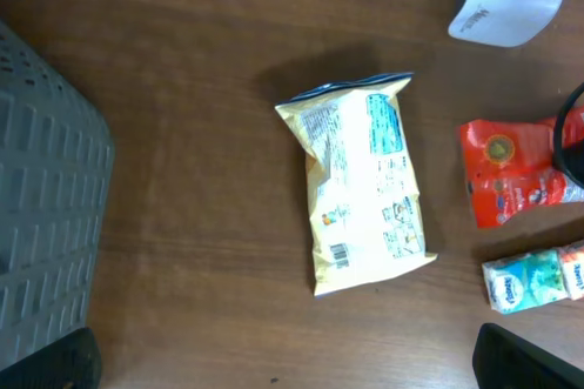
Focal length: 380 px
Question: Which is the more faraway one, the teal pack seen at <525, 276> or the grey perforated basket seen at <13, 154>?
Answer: the teal pack

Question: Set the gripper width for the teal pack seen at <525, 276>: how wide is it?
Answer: 54 millimetres

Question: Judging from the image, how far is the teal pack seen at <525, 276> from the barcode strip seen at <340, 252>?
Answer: 199 millimetres

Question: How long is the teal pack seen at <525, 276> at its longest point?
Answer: 79 millimetres

